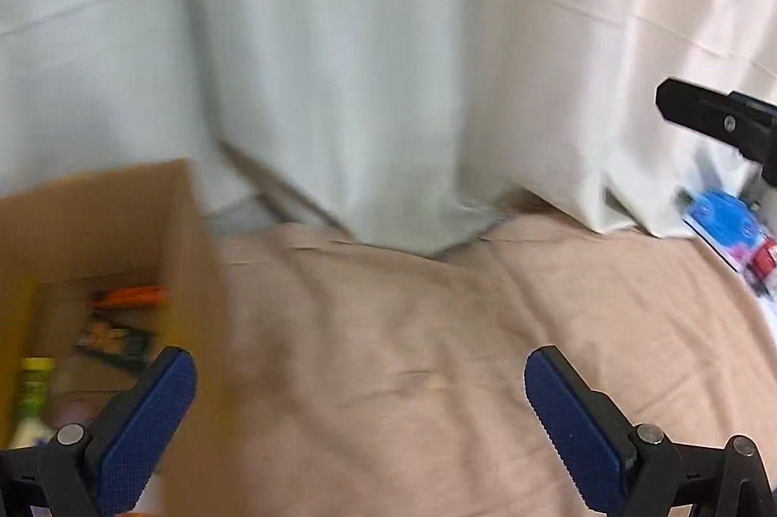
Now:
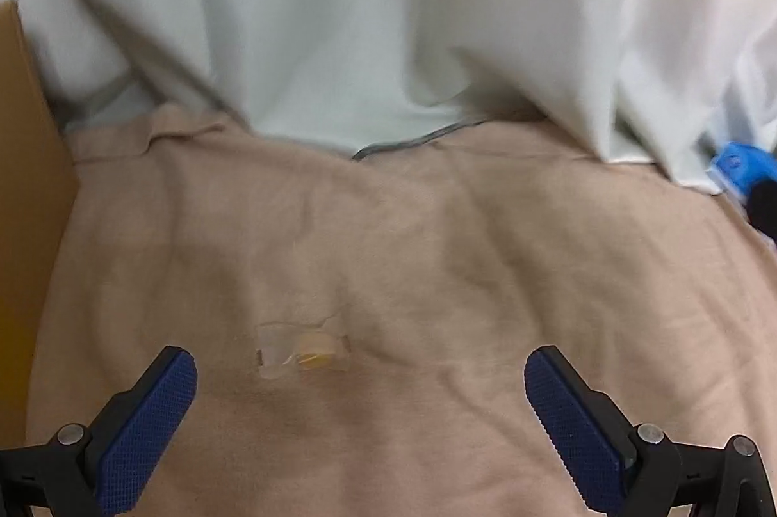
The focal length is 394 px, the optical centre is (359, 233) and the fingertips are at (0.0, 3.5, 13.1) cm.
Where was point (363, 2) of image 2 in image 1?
[431, 145]
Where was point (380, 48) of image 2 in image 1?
[441, 172]
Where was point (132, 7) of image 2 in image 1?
[273, 163]
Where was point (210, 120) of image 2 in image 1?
[327, 235]
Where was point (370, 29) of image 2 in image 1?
[435, 161]
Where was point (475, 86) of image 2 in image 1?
[507, 192]
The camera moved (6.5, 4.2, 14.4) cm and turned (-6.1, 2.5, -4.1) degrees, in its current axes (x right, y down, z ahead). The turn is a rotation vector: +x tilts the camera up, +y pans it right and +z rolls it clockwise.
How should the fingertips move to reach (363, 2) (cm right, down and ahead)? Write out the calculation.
Match in image 1: (431, 145)
Lens distortion: too large to triangulate
Depth by eye: about 26.4 cm
Right of the camera: about 0.3 cm
Down from the camera: about -17.6 cm
From the fingertips = (right, down, depth) - fingertips = (0.3, -17.6, 26.4) - (0.0, 3.5, 13.1) = (0.3, -21.1, 13.3) cm
Between the fingers? no
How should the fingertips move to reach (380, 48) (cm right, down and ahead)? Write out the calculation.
Match in image 1: (441, 172)
Lens distortion: too large to triangulate
Depth by eye: about 30.0 cm
Right of the camera: about 1.8 cm
Down from the camera: about -15.3 cm
From the fingertips = (right, down, depth) - fingertips = (1.8, -15.3, 30.0) - (0.0, 3.5, 13.1) = (1.8, -18.8, 16.9) cm
Between the fingers? no
